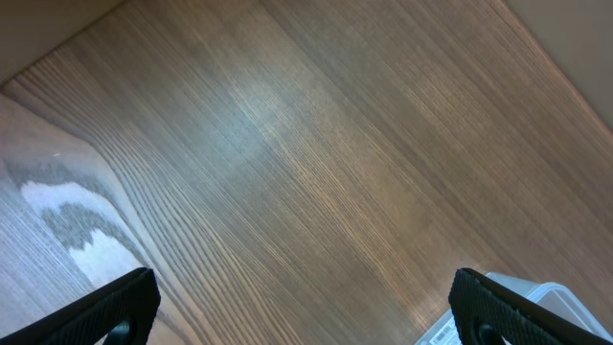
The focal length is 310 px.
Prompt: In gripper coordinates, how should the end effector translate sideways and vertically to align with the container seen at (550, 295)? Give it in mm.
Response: 249 millimeters right / 179 millimeters down.

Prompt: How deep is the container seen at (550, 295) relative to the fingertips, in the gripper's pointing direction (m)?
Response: 0.158 meters.

